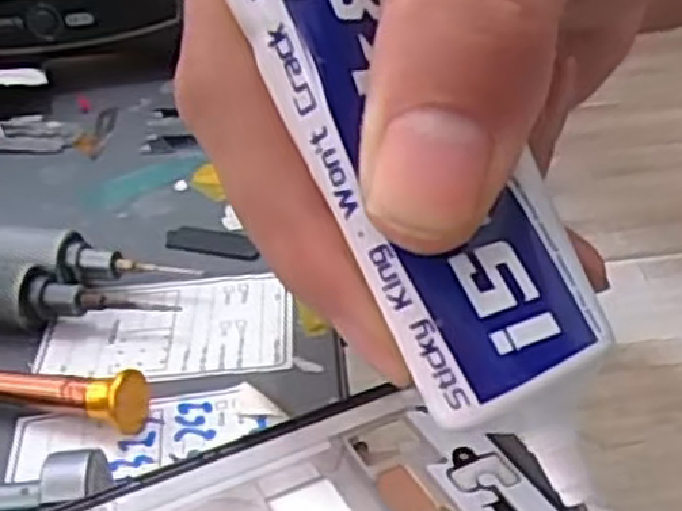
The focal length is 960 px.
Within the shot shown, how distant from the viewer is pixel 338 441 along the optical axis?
0.544 ft

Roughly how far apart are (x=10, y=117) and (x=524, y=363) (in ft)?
0.853

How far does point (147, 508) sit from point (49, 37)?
0.245 m

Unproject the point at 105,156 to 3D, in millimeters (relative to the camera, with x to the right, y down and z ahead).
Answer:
(-75, -31, 317)

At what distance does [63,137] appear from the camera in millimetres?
332

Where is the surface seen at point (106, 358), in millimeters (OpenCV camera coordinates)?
(-55, 25, 229)

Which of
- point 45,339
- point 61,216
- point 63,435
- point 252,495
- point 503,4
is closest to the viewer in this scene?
point 503,4

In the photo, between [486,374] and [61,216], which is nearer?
[486,374]

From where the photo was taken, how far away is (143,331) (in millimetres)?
235

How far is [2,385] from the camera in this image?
0.688ft

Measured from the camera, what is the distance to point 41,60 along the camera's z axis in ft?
1.182

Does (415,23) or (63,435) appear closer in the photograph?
(415,23)

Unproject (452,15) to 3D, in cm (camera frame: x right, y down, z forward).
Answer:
(1.4, -3.1, 12.6)

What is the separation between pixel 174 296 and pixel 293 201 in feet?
0.349

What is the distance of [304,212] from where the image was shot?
0.144 m

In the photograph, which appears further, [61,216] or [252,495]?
[61,216]

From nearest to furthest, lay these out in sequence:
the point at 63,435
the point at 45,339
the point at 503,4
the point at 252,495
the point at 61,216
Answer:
the point at 503,4 < the point at 252,495 < the point at 63,435 < the point at 45,339 < the point at 61,216

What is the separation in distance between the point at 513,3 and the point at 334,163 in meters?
0.032

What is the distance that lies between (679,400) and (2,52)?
106.9 centimetres

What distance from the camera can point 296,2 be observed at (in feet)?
0.443

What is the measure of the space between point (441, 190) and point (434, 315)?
0.060 feet

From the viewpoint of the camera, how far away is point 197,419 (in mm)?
207

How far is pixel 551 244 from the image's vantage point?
139mm
